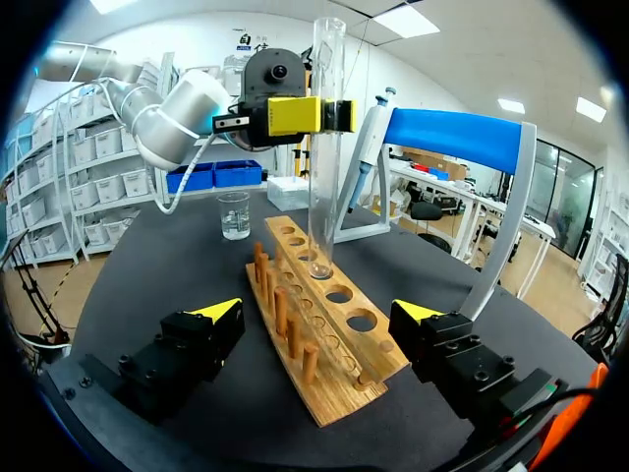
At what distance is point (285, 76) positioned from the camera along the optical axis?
0.166 metres

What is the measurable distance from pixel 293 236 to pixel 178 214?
17.33 inches

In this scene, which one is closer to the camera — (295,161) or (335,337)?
(335,337)

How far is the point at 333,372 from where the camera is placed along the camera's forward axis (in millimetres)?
156

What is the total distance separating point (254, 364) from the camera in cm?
16.8

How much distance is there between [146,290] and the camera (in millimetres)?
224

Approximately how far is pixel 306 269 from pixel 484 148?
0.807 ft

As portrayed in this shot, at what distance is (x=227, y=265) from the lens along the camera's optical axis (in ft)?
1.037

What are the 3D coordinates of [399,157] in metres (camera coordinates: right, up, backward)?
(0.942, 0.841, -2.188)

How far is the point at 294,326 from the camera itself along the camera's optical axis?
0.144 meters

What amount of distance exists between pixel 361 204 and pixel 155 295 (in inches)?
118.30

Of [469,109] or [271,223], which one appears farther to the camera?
[469,109]

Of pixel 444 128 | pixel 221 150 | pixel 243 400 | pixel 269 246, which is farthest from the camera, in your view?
pixel 221 150

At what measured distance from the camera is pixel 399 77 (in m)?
2.540

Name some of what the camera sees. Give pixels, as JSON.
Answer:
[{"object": "small clear glass beaker", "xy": [234, 213]}]

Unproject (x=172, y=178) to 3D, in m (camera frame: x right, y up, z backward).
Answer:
(-1.181, 0.416, -1.334)

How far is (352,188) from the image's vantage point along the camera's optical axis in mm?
359

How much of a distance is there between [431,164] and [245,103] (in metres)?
3.305
